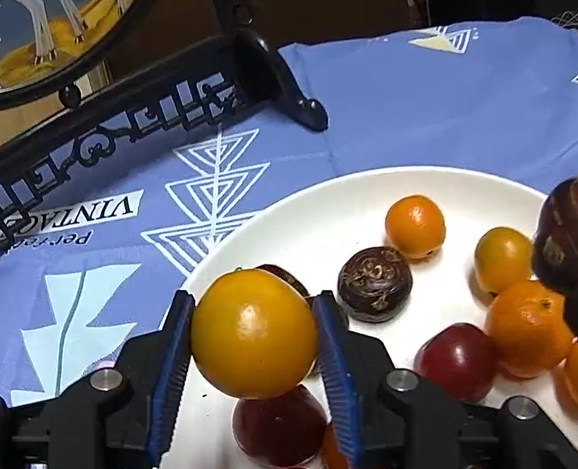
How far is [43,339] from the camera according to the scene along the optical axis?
0.806 ft

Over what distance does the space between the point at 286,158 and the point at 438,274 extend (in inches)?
6.86

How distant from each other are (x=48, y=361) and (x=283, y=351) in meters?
0.21

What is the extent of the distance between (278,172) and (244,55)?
0.13 meters

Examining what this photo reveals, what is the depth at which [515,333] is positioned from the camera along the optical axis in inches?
6.25

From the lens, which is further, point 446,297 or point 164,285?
point 164,285

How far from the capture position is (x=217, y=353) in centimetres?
10.3

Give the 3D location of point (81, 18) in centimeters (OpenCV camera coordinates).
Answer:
(-16.1, -16.9, 26.1)

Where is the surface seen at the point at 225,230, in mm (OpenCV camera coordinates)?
(-46, -3, 296)

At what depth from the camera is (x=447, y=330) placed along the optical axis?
16.5 cm

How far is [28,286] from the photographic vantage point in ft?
0.93

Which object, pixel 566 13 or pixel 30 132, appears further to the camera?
pixel 566 13

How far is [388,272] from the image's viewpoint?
0.21 metres

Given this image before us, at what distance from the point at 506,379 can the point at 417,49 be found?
16.20 inches

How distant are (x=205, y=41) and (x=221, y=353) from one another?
32.2 cm

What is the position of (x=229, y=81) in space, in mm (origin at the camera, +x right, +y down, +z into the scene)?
(-57, -149, 378)

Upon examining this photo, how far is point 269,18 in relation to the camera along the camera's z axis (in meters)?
0.96

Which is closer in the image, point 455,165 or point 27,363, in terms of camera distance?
point 27,363

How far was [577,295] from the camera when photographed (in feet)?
0.26

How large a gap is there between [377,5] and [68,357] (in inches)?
41.56

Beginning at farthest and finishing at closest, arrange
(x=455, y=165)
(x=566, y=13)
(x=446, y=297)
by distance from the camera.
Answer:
(x=566, y=13) > (x=455, y=165) > (x=446, y=297)

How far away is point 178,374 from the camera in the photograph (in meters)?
0.09

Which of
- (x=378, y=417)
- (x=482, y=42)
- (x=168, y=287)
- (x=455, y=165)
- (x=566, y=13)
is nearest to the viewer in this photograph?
(x=378, y=417)
